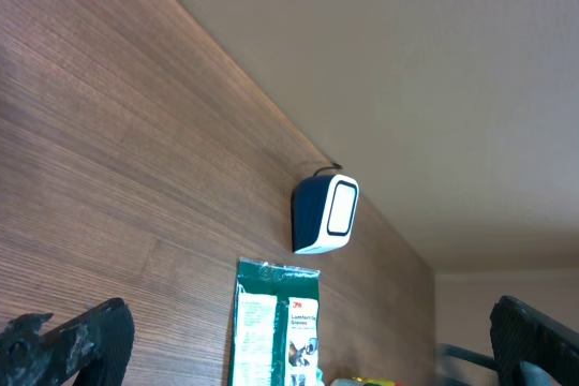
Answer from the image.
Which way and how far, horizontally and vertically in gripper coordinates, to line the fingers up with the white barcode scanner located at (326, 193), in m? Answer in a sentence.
The in-plane displacement from the gripper axis to the white barcode scanner located at (326, 193) amounts to 0.018 m to the right and 0.148 m down.
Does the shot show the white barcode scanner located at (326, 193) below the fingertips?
No.
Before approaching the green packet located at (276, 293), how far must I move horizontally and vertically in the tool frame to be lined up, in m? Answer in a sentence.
In the gripper's frame, pointing the fingers straight at the green packet located at (276, 293) calls for a shift of 0.049 m to the left and 0.243 m down.
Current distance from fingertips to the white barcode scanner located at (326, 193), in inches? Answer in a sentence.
Right now, the white barcode scanner located at (326, 193) is 16.1 in from the gripper tips.
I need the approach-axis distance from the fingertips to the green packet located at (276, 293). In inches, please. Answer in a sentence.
The forward distance from the fingertips along the gripper's pointing direction to the green packet located at (276, 293) is 11.0 in.
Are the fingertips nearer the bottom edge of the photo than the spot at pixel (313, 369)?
No.
